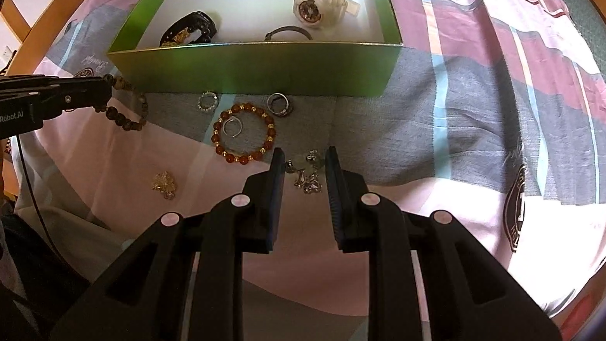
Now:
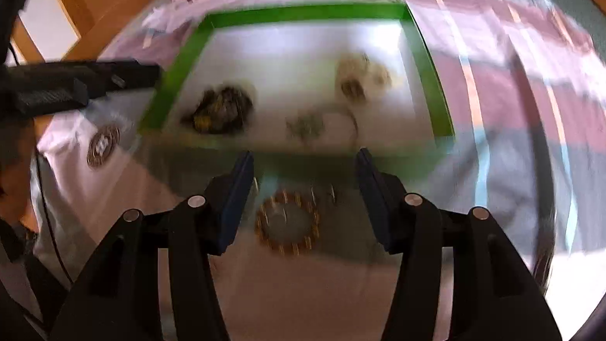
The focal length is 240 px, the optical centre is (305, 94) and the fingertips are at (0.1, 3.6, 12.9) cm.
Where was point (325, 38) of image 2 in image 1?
out of view
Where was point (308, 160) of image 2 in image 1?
[260, 61]
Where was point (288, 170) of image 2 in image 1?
[244, 82]
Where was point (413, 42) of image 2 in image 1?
out of view
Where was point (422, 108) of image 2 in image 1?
[377, 29]
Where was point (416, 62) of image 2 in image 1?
out of view
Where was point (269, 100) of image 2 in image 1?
[233, 27]
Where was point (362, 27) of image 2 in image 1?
out of view
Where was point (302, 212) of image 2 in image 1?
[257, 123]
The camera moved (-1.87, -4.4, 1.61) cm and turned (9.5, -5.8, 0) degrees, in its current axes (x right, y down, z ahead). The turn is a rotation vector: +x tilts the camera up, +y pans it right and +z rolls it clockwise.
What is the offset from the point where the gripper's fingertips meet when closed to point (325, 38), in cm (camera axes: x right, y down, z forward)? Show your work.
Match in image 1: out of view, so can't triangulate
Estimated depth ≈ 32.1 cm
Right of the camera ≈ 2.8 cm
Down from the camera ≈ -7.7 cm
Offset = (right, down, depth) − fingertips = (2.8, -7.7, 32.1) − (0.1, 3.6, 12.9) = (2.7, -11.3, 19.2) cm
If I closed now, would that point be between the fingertips? no
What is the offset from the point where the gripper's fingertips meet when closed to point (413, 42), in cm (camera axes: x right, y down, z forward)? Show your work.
Match in image 1: out of view, so can't triangulate
Estimated depth ≈ 24.7 cm
Right of the camera ≈ 12.2 cm
Down from the camera ≈ -5.9 cm
Offset = (right, down, depth) − fingertips = (12.2, -5.9, 24.7) − (0.1, 3.6, 12.9) = (12.1, -9.5, 11.8) cm
If I closed now, would that point be between the fingertips? no
